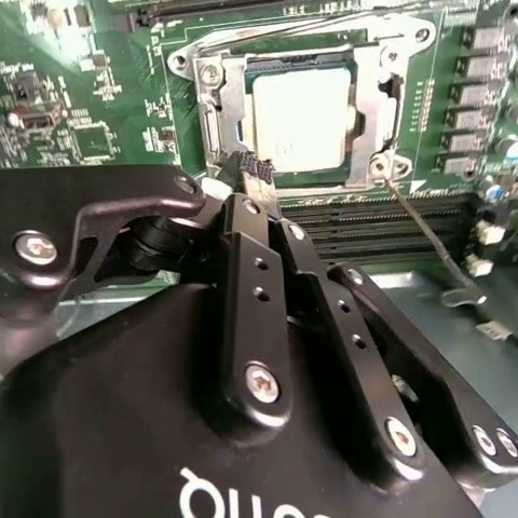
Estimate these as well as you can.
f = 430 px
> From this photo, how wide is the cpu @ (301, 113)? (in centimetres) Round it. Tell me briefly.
Somewhere near 4 centimeters.
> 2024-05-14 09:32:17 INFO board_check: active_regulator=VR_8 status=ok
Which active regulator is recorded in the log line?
VR_8
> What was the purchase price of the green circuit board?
The photo cannot show that.
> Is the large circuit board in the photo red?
No, the circuit board is green.
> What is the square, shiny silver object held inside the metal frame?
It is a computer processor seated in its socket.
